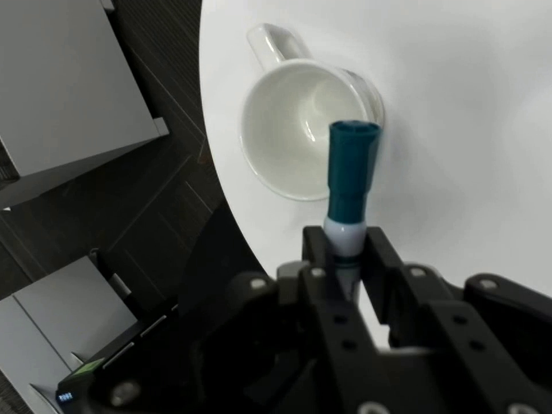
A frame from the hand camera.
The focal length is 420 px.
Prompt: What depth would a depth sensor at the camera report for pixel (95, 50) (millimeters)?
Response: 1106

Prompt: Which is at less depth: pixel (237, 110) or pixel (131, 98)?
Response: pixel (237, 110)

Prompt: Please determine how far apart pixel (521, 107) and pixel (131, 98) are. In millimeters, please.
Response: 1073

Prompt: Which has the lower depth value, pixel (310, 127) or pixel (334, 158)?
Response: pixel (334, 158)

